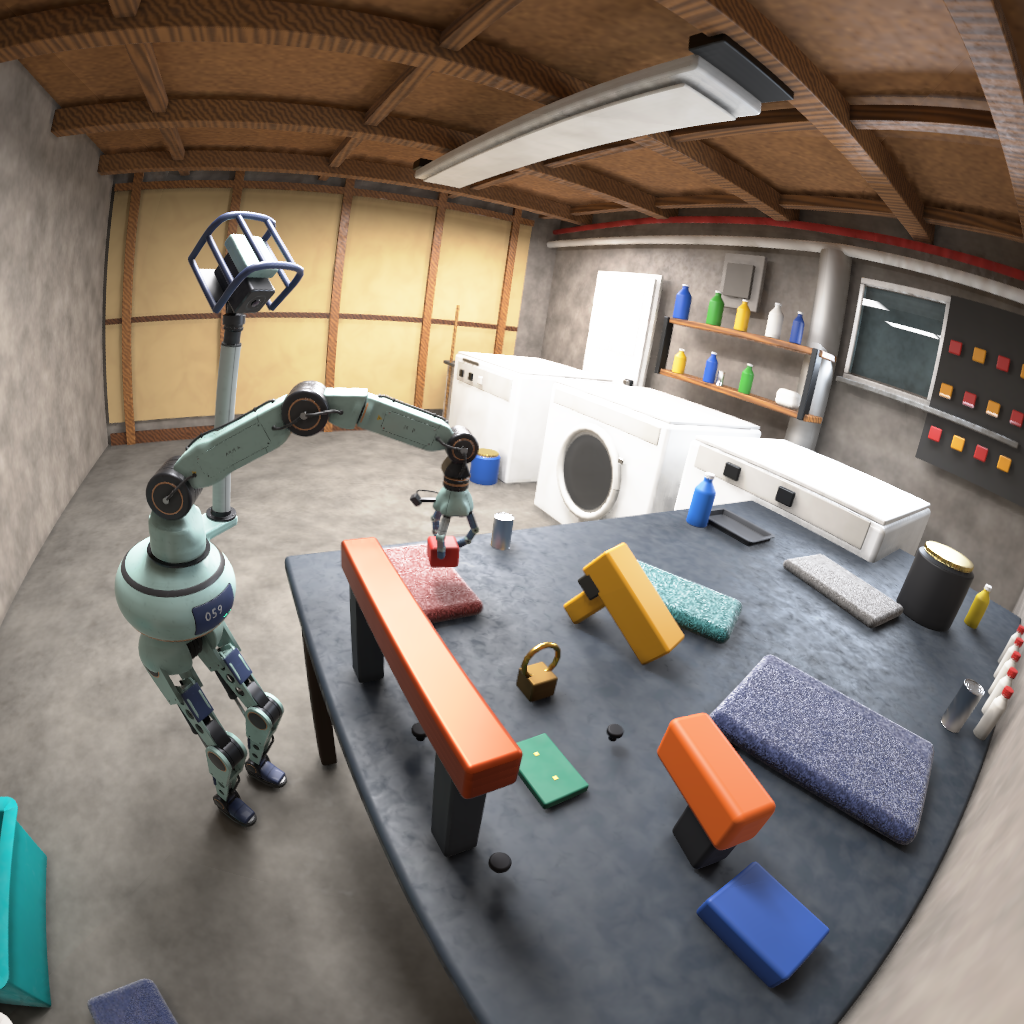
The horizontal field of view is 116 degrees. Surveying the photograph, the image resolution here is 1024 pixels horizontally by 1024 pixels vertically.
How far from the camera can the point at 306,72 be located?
2.030m

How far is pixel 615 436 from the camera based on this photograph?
3305mm

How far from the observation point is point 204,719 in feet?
3.708

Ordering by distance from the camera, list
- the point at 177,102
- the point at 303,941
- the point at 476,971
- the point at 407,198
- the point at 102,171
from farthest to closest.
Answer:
the point at 407,198
the point at 102,171
the point at 177,102
the point at 303,941
the point at 476,971

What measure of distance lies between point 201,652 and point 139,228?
15.993 ft

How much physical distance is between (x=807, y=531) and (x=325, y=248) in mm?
5136

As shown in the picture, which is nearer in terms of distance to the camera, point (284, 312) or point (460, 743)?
point (460, 743)

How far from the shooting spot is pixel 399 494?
160.81 inches

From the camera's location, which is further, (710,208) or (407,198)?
(407,198)

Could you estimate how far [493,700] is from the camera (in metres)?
0.947

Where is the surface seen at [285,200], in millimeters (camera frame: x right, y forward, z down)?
(-2353, 4210, -3236)

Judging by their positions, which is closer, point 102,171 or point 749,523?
point 749,523

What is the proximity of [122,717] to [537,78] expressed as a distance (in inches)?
137.39

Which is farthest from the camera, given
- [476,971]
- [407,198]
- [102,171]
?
[407,198]

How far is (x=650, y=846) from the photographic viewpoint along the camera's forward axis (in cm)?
65.9

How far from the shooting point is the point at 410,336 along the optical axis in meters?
5.576

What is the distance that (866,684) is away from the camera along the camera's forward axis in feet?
3.527

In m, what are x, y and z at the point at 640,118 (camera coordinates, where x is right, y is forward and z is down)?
(0.599, 1.811, -1.833)

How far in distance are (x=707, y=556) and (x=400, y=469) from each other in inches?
136.13

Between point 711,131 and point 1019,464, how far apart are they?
2727mm

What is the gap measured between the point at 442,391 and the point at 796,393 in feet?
13.549

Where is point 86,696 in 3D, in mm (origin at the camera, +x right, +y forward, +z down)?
(-1823, 1528, 790)

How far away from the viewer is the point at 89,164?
244.3 centimetres
